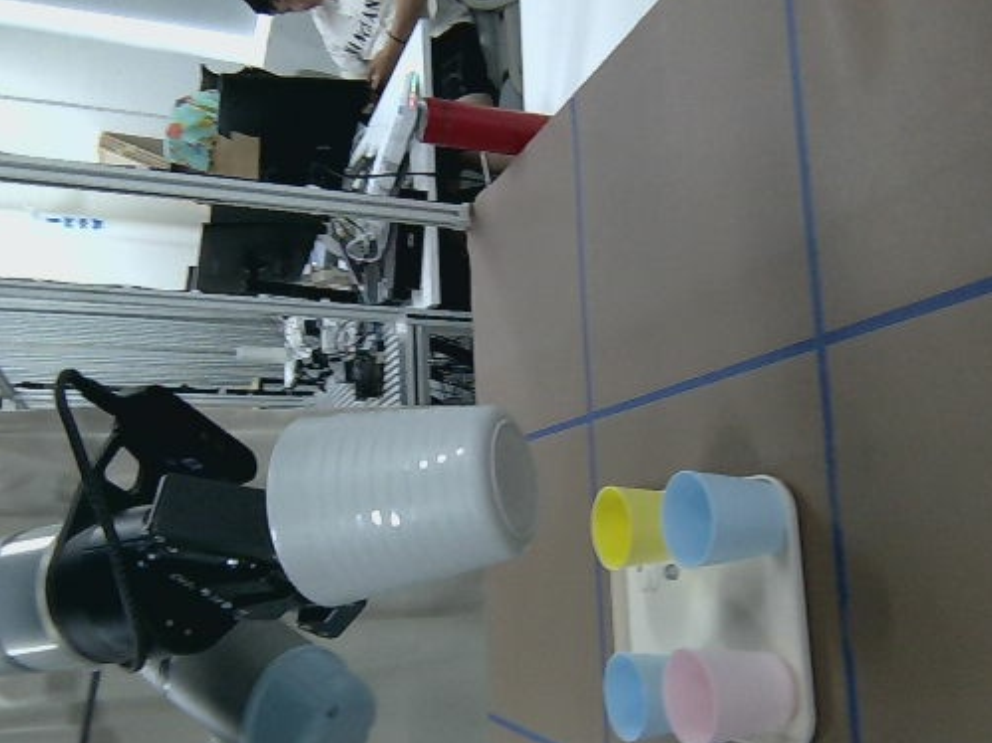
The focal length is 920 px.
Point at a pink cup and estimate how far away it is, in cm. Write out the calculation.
Pixel: (726, 696)
Edges: (664, 698), (796, 698)
Size in the image = 796 - 664 = 132 px
Actual size ~ 10.1 cm
Depth = focal length * actual size / size in the image = 920 * 10.1 / 132 = 70.4 cm
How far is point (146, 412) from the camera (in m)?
0.51
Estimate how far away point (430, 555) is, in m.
0.37
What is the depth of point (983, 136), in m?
0.57
